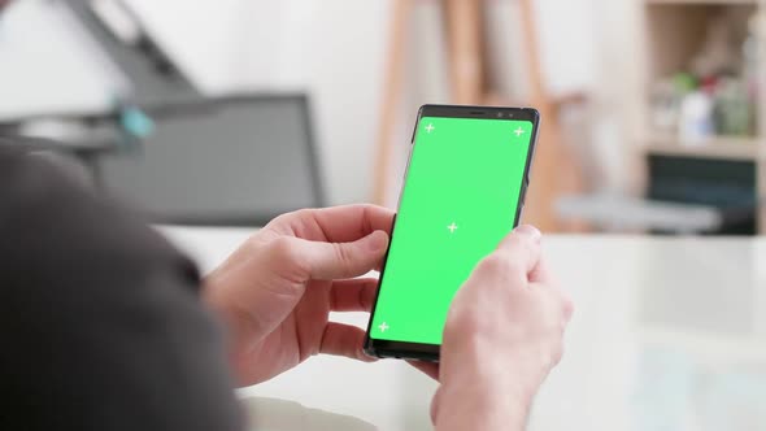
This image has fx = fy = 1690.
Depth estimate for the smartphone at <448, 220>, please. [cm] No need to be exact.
96 centimetres.
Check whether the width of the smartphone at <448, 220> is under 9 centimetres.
Yes.
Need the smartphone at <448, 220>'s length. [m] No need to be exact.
0.15 metres.
